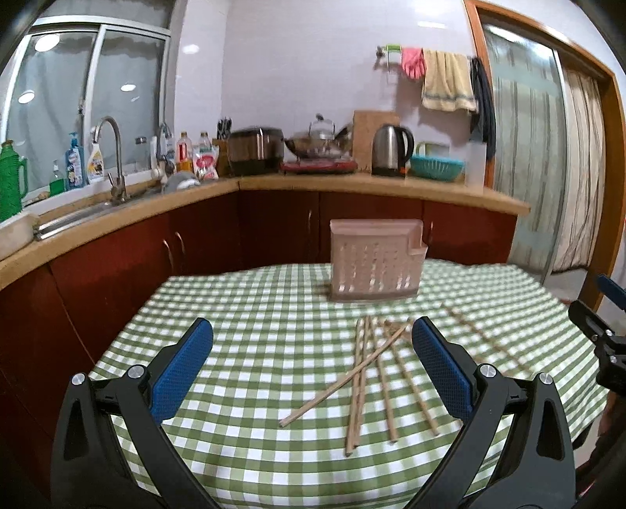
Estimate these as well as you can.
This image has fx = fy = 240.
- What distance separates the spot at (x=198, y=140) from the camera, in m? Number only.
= 1.111
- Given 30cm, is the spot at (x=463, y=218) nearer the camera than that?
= No
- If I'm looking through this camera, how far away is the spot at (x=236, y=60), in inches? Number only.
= 49.5
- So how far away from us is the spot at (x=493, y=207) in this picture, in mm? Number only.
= 626
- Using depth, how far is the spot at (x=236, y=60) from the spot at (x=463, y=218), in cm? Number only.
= 173.6
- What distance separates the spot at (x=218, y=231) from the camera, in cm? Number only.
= 88.1
